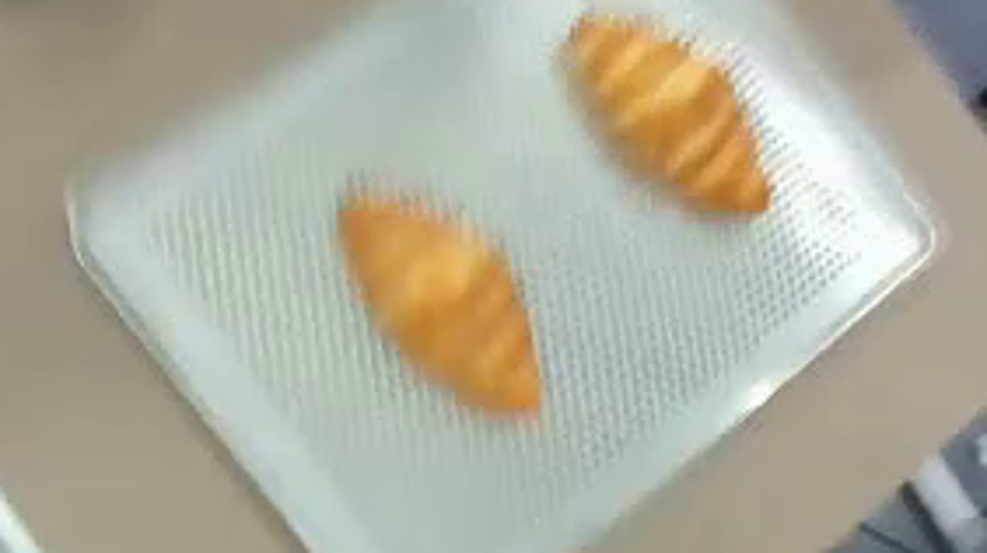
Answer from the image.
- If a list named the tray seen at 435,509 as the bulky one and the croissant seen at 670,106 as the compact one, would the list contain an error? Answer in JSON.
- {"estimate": "no"}
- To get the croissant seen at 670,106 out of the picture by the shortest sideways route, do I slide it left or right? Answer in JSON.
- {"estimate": "right"}
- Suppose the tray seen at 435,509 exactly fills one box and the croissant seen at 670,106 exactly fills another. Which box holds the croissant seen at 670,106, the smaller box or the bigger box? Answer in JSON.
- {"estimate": "the smaller box"}
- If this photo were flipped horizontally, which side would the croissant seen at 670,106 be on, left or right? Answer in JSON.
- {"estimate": "left"}
